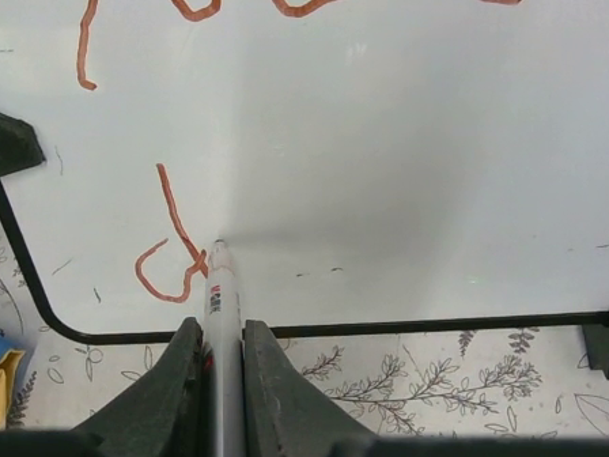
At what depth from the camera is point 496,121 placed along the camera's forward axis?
0.190 metres

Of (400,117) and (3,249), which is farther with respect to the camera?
(3,249)

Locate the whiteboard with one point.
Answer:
(464, 133)

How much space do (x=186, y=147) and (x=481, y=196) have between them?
0.099 m

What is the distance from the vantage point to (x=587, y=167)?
0.657 ft

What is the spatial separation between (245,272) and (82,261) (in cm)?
6.2

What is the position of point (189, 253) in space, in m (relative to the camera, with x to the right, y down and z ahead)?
(-0.043, 0.009, 0.214)

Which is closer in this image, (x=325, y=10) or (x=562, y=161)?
(x=325, y=10)

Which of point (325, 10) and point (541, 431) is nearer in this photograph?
point (325, 10)

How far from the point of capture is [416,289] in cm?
22.6

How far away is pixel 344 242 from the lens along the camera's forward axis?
21.4 centimetres

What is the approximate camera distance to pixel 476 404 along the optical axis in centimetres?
25.1

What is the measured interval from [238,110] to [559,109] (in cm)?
9.7

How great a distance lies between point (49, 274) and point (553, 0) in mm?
189

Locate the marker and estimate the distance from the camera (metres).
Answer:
(218, 286), 0.174 metres

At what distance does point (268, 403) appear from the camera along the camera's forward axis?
90 mm

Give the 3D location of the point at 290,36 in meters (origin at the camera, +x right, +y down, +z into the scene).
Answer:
(-0.005, -0.055, 0.173)

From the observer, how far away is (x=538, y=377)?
254 millimetres

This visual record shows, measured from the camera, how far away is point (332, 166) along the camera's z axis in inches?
7.75
